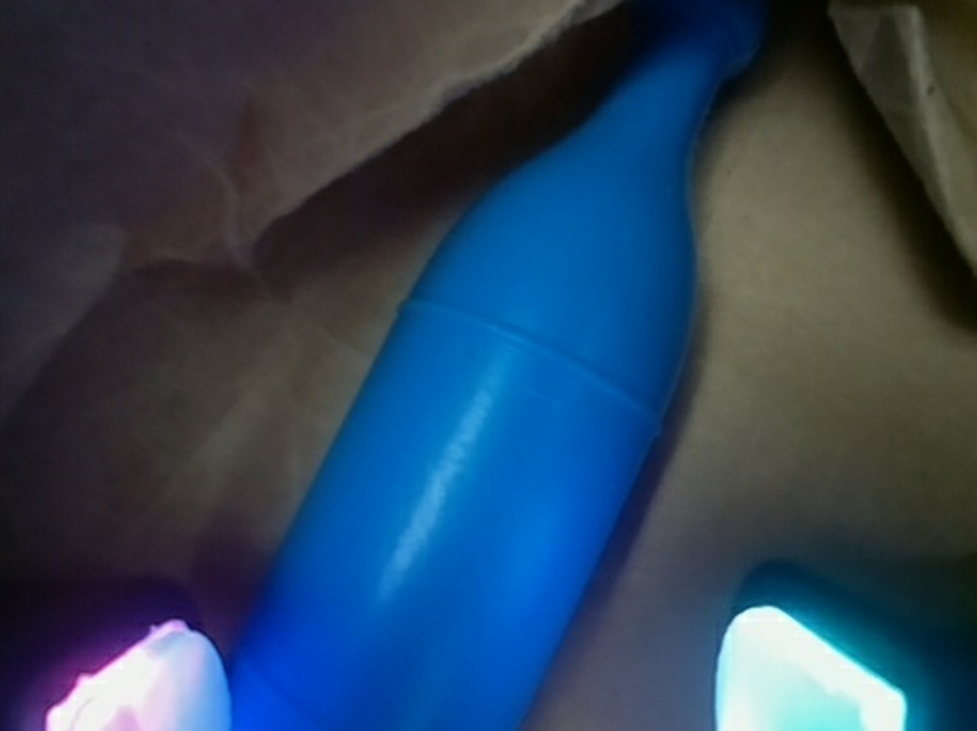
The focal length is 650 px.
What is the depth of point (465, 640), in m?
0.065
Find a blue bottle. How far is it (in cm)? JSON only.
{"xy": [502, 449], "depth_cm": 6.6}
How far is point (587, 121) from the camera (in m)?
0.078
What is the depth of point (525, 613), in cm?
6.7
